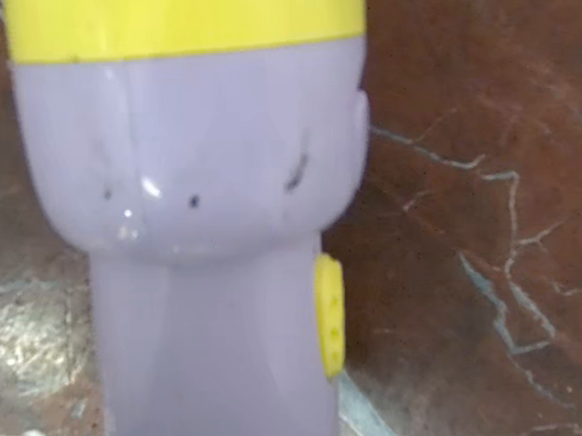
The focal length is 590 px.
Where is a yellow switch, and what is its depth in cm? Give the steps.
Location: (330, 273)
Edge pixels: (327, 255), (334, 376)
Size in pixels = sqrt((334 - 327)^2 + (376 - 255)^2) = 121 px
Physical size ≈ 1.6 cm
Depth = focal length * physical size / size in pixels = 590 * 1.6 / 121 = 7.8 cm
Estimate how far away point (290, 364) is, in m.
0.08
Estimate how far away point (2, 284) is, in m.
0.11
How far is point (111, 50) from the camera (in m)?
0.06
